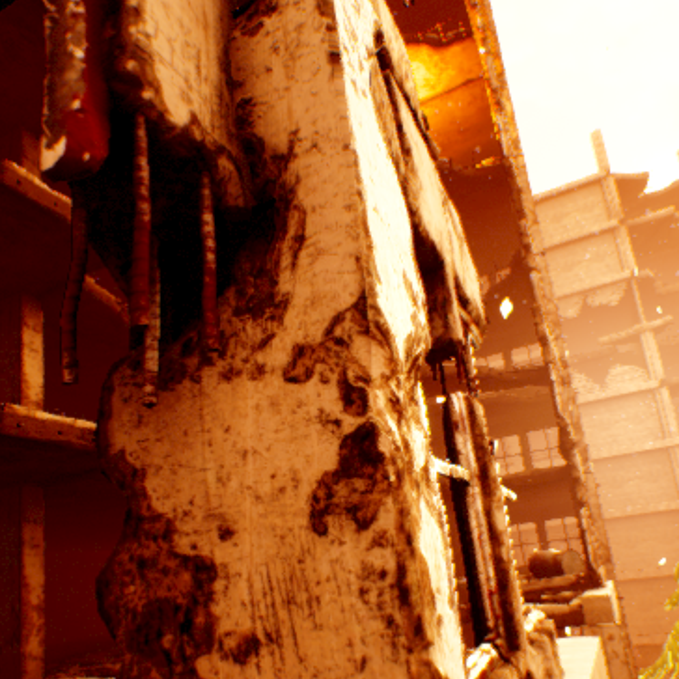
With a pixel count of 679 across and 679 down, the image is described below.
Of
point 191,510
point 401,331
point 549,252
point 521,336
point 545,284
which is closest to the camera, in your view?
point 191,510

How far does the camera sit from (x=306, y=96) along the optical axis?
44.4 inches

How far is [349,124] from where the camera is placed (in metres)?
1.08

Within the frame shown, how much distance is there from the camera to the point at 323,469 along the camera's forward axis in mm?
892

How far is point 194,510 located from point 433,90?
20287 mm

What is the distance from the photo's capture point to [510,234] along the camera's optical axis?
851 inches

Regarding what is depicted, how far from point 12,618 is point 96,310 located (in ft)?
16.3

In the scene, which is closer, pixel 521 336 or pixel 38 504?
pixel 38 504

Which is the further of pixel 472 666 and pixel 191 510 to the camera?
pixel 472 666

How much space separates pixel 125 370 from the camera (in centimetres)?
114

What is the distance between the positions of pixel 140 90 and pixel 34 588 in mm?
8881

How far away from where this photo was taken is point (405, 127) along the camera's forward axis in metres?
2.83

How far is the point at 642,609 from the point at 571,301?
16716 millimetres

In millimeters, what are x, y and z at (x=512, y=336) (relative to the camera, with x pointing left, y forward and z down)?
(-6055, 21371, 28)

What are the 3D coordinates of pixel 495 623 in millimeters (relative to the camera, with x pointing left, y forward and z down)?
(-667, 2388, 1214)

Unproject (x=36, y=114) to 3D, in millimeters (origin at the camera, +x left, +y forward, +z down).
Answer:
(4965, 10490, -3571)

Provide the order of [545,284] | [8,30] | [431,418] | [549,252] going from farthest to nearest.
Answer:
[549,252]
[431,418]
[545,284]
[8,30]

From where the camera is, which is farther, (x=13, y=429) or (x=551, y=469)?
(x=551, y=469)

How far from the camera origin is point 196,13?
1158mm

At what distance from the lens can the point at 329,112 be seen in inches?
43.1

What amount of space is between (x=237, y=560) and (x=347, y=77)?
0.85m

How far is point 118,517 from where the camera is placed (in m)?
12.5

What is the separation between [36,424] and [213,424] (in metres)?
6.42
